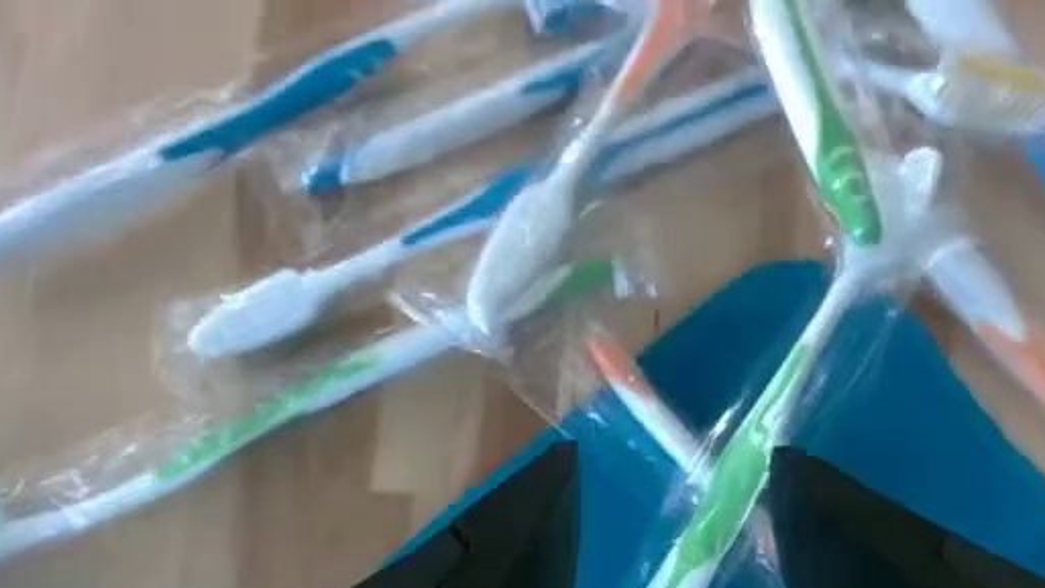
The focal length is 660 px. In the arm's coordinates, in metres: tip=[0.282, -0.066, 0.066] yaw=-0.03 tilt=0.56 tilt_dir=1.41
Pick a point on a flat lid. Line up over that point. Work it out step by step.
Flat lid: at (938, 444)
Going straight down, the gripper lands at: (639, 494)
Gap right in the picture ≈ 0.078 m
Gap up in the picture ≈ 0.012 m
Picture right, in the arm's axes = (cos(yaw), sin(yaw)) = (cos(-0.03), sin(-0.03)) = (1.000, -0.030)
Picture up, in the arm's axes = (-sin(yaw), cos(yaw)) = (0.030, 1.000)
Move = gap right · picture right + gap up · picture up = 0.078 · (1.000, -0.030) + 0.012 · (0.030, 1.000) = (0.078, 0.010) m
New position = tip + move = (0.282, -0.066) + (0.078, 0.010) = (0.360, -0.056) m
Length of the move = √(0.078² + 0.010²) = 0.079 m
Already lined up (within 0.02 m)? 0.079 ≥ 0.02, so no
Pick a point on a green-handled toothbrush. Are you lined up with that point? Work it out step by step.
Green-handled toothbrush: at (744, 458)
Going straight down, the gripper lands at: (639, 494)
Gap right in the picture ≈ 0.022 m
Gap up in the picture ≈ 0.008 m
Picture right, in the arm's axes = (cos(yaw), sin(yaw)) = (cos(-0.03), sin(-0.03)) = (1.000, -0.030)
Picture up, in the arm's axes = (-sin(yaw), cos(yaw)) = (0.030, 1.000)
Move = gap right · picture right + gap up · picture up = 0.022 · (1.000, -0.030) + 0.008 · (0.030, 1.000) = (0.022, 0.007) m
New position = tip + move = (0.282, -0.066) + (0.022, 0.007) = (0.304, -0.059) m
Length of the move = √(0.022² + 0.007²) = 0.023 m
Lined up (within 0.02 m)? 0.023 ≥ 0.02, so no
